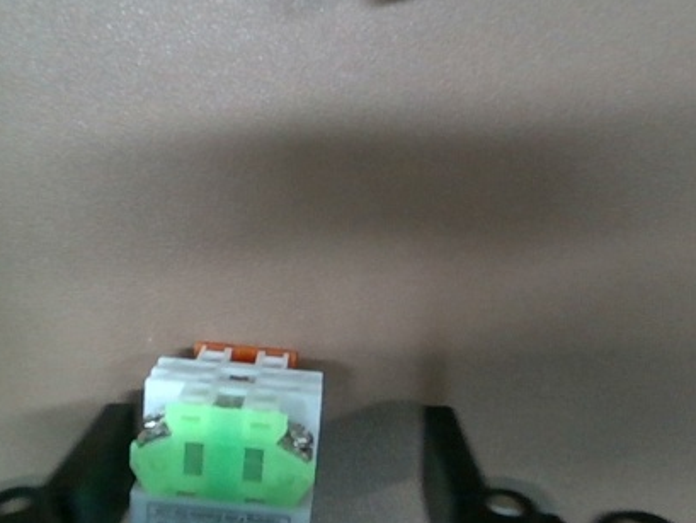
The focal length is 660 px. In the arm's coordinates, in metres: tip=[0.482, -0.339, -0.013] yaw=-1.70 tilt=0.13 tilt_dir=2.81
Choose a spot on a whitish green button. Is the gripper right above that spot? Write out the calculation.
Whitish green button: at (222, 474)
Where the gripper would land: (278, 434)
Error right in the picture: about -0.009 m
Error up in the picture: about 0.012 m, after correcting for the viewing angle (in raw pixels, the point is below the landing spot)
Picture right, in the arm's axes = (cos(yaw), sin(yaw)) = (cos(-1.70), sin(-1.70)) = (-0.129, -0.992)
Picture up, in the arm's axes = (-sin(yaw), cos(yaw)) = (0.992, -0.129)
Move = error right * picture right + error up * picture up = -0.009 * (-0.129, -0.992) + 0.012 * (0.992, -0.129) = (0.013, 0.007) m
Target = tip + move = (0.482, -0.339) + (0.013, 0.007) = (0.495, -0.332) m
Distance to move = sqrt(0.013^2 + 0.007^2) = 0.015 m
Lined up (within 0.02 m)? 0.015 < 0.02, so yes
